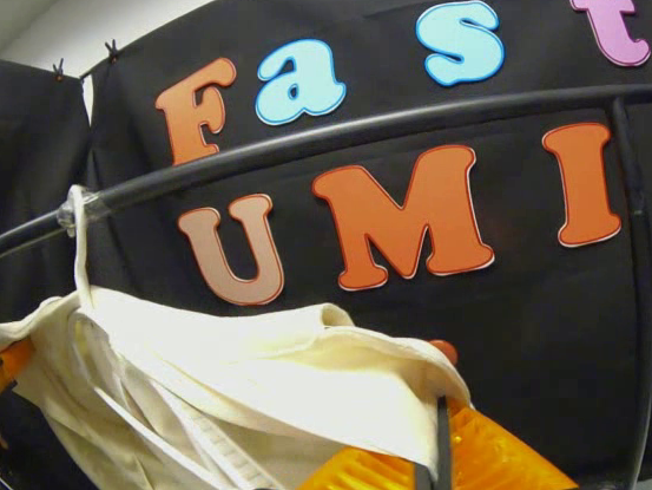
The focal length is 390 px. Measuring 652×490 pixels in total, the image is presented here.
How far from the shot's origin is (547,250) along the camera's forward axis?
746 millimetres

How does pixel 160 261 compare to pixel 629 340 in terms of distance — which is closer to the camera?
pixel 629 340

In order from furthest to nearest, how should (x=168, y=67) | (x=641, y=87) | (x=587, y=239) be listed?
(x=168, y=67), (x=587, y=239), (x=641, y=87)

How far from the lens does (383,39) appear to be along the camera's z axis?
2.550 ft

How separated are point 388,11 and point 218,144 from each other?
0.58m

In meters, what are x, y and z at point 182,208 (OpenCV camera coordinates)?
(-0.424, -0.111, 1.034)

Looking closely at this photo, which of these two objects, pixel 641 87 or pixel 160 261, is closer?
pixel 641 87

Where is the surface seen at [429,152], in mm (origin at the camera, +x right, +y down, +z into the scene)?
(223, -231, 783)

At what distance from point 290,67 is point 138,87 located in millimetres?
564

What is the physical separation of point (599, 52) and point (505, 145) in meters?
0.38

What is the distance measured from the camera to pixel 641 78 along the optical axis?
0.57 m

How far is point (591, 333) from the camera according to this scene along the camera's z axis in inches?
29.41

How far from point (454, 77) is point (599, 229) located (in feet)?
1.74

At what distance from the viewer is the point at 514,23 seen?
656mm

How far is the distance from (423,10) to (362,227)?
628mm

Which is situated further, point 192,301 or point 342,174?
point 192,301

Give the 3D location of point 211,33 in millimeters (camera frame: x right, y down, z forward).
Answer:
(-393, -687, 929)

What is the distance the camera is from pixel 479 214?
0.78m

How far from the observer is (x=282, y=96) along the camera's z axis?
88.4cm

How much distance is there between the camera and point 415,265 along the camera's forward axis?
2.781 feet

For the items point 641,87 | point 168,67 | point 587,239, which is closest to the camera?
point 641,87

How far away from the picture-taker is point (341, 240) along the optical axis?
0.89 metres

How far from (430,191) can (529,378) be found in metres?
0.61
